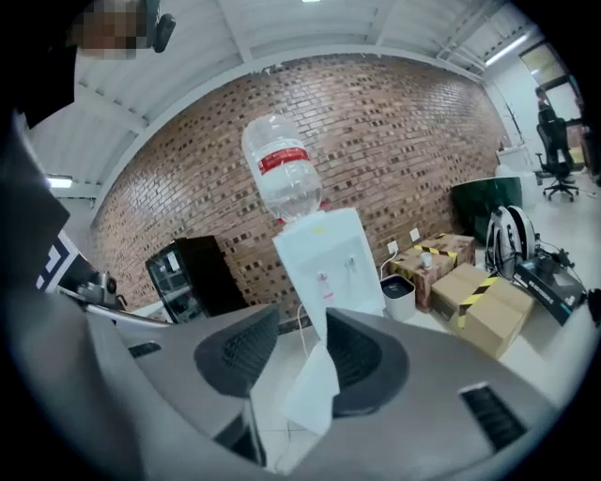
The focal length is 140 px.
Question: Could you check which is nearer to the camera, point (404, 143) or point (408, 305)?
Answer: Point (408, 305), by the look of it.

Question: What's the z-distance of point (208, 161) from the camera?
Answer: Roughly 93.9 cm.

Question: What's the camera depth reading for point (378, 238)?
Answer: Maybe 102.1 cm.

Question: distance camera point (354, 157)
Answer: Depth: 94.6 cm.

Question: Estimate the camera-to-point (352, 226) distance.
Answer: About 45.2 cm from the camera.

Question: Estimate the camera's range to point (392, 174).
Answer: It's roughly 95.9 cm from the lens.

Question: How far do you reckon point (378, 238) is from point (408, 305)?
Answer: Roughly 53.0 cm in a straight line.

